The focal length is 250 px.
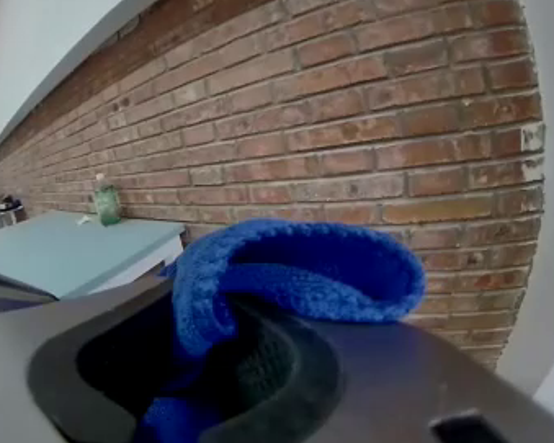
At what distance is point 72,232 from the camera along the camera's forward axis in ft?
2.60

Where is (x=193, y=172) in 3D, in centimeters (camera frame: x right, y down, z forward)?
(-23.8, -13.8, 68.9)

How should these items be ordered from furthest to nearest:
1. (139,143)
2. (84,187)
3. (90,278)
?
1. (84,187)
2. (139,143)
3. (90,278)

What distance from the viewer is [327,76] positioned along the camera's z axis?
1.559ft

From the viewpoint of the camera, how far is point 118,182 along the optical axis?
83.7cm

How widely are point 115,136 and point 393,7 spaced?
0.93 meters

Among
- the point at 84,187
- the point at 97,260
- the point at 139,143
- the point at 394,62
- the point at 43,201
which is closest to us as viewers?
the point at 394,62

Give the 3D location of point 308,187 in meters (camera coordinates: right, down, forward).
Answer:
(0.073, -0.077, 0.597)

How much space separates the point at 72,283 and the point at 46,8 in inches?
40.96

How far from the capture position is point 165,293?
0.09m

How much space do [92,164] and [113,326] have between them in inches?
44.35

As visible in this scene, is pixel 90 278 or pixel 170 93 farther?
pixel 170 93

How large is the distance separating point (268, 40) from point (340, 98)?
8.11 inches

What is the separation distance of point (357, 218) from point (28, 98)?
1.49 metres

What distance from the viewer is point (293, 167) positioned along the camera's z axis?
1.929 ft

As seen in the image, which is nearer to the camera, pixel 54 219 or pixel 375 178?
pixel 375 178

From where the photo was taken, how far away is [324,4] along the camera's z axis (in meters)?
0.41

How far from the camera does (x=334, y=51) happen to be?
449 millimetres

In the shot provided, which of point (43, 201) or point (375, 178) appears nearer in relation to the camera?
point (375, 178)

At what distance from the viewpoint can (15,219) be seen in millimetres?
1584

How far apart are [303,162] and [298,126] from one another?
0.269 feet

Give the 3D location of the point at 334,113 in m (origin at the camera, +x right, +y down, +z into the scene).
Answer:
(0.129, -0.216, 0.507)

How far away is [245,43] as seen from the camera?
1.589 ft
